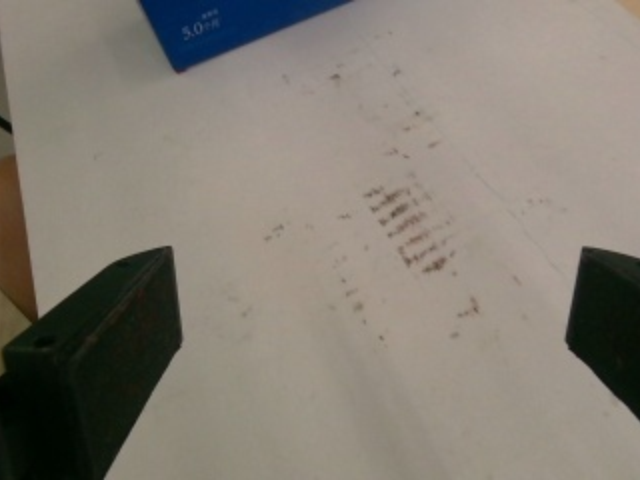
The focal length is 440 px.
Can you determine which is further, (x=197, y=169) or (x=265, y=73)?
(x=265, y=73)

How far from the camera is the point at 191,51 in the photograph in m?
0.366

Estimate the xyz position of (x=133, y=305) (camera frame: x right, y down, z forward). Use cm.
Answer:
(-3.2, 1.1, 7.6)

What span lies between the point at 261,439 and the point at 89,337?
0.191 meters

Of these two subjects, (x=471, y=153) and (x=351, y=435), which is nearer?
(x=351, y=435)

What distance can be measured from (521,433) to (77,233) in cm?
30.8

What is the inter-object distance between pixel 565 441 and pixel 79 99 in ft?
1.416

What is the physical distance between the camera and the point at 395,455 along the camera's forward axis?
0.722 ft

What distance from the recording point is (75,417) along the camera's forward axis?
6.1 cm

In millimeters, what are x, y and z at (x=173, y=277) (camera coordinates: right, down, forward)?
(-31, 8, 93)

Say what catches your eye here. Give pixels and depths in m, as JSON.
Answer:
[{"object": "blue box", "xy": [231, 27], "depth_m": 0.366}]

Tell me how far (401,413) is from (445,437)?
0.081 feet

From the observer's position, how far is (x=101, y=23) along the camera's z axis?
0.429 meters

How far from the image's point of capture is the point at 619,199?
274 millimetres

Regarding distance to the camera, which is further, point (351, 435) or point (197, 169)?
point (197, 169)

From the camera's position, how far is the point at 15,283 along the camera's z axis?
0.435 m

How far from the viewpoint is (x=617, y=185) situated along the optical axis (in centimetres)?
27.9

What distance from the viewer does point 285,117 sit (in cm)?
33.9
